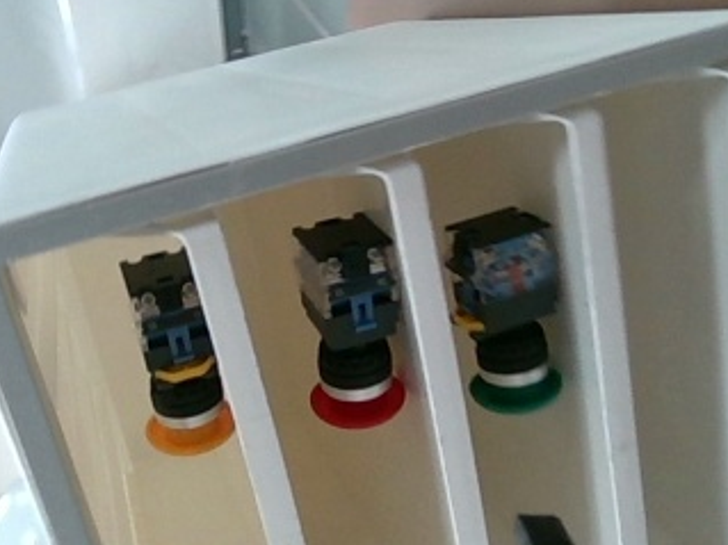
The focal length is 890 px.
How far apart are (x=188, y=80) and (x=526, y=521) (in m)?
0.404

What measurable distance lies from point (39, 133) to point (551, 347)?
25.4cm

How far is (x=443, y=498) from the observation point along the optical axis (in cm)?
33.0

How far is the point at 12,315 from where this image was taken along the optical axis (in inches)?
9.74

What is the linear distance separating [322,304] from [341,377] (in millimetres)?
36

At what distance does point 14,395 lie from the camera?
25.0 centimetres

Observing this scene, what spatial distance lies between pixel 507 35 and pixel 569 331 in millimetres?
142

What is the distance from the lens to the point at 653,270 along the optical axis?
371mm

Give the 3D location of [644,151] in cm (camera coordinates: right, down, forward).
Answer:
(10.7, -4.7, 34.5)

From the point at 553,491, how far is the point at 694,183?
0.143 meters

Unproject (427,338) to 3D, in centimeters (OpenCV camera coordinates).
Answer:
(2.1, 2.2, 30.1)

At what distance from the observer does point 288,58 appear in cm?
52.3

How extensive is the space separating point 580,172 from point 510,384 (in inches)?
3.98

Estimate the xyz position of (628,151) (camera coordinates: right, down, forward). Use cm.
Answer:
(10.0, -4.7, 34.2)

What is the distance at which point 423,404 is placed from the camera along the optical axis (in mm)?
326

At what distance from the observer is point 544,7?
0.475m

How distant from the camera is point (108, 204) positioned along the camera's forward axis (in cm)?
24.7

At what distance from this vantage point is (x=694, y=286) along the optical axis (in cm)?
37.8
